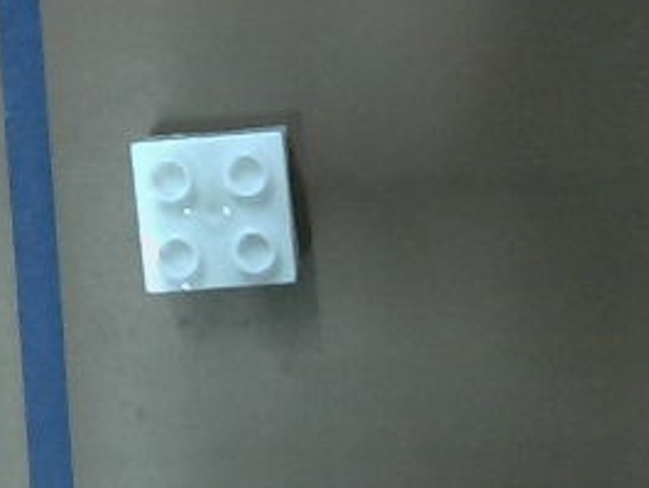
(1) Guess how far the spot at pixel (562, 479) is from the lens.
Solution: About 25.1 cm.
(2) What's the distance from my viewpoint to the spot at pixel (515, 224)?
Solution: About 23.9 cm.
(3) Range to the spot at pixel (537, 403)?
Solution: About 24.7 cm.
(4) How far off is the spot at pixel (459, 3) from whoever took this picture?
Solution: About 23.2 cm.
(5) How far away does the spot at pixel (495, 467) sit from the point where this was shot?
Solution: About 25.1 cm.
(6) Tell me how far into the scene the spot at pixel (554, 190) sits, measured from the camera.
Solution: About 23.8 cm.
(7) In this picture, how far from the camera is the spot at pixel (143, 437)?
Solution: About 25.3 cm.
